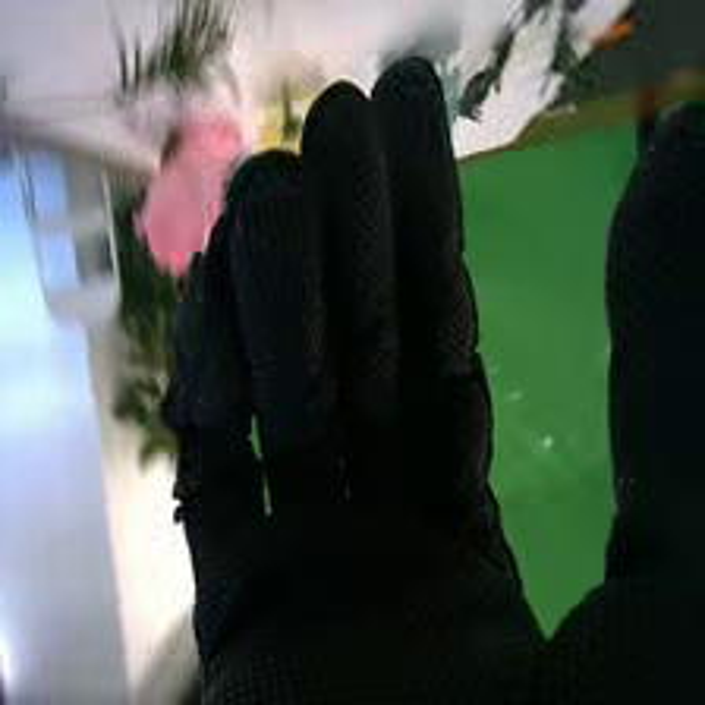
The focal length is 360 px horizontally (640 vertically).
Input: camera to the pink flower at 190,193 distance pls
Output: 0.206 meters
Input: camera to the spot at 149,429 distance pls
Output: 2.389 meters
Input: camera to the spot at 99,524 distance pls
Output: 2.363 meters
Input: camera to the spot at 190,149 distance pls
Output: 0.209 meters
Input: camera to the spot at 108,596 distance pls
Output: 2.415 meters
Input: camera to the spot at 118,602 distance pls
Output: 2.411 meters
